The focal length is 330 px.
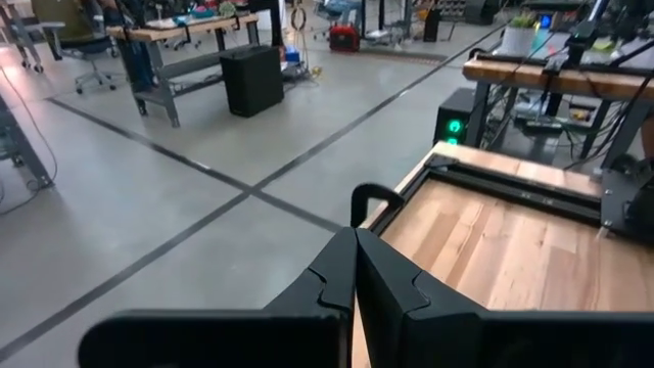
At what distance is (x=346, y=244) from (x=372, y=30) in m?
5.811

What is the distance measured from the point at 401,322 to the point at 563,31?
1.931 m

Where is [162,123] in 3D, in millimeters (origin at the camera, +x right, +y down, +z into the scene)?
(-1546, -593, 3061)

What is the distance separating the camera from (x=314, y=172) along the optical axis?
7.415 feet

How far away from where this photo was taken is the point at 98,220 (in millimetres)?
1900

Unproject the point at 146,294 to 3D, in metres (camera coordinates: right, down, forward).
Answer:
(-0.811, 0.479, 1.458)

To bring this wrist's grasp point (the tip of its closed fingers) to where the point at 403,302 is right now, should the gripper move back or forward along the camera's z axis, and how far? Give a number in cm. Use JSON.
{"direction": "back", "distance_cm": 4.9}

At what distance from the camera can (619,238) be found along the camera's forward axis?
525 mm

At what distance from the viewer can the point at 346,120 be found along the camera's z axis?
2973 millimetres

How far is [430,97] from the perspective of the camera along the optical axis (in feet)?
10.951

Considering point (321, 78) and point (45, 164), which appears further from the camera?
point (321, 78)

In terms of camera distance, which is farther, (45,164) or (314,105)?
(314,105)

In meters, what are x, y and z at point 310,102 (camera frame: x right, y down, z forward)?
(-0.192, -0.850, 3.342)

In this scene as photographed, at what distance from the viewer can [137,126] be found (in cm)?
301.2

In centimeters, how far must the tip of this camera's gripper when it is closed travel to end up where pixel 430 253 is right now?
44.3

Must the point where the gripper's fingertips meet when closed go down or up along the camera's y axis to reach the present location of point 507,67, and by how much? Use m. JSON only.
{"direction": "up", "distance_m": 0.526}

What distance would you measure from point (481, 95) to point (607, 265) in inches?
46.65

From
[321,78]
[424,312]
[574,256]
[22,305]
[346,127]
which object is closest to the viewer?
[424,312]

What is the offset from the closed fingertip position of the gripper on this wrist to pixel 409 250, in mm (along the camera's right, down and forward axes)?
(117, 82, 414)

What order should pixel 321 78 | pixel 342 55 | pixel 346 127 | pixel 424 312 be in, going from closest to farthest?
pixel 424 312
pixel 346 127
pixel 321 78
pixel 342 55

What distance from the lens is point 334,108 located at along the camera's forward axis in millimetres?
3190

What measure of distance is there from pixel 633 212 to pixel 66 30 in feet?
16.402

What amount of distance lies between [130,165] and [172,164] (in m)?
0.315

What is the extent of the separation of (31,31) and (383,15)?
4.717 meters

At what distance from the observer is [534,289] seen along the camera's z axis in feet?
1.483

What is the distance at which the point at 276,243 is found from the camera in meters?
1.696
